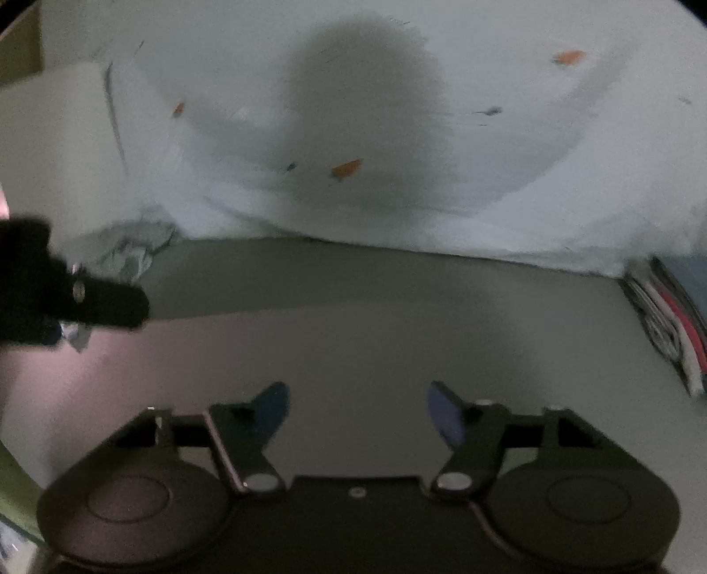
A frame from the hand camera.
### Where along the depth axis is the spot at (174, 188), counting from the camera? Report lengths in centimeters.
69.1 cm

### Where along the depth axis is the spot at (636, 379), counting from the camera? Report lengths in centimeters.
35.4 cm

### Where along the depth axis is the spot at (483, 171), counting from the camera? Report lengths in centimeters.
53.1 cm

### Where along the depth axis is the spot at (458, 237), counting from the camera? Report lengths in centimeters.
60.3 cm

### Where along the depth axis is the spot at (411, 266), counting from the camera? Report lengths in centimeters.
59.7 cm

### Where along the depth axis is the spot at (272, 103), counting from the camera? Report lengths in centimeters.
54.8 cm

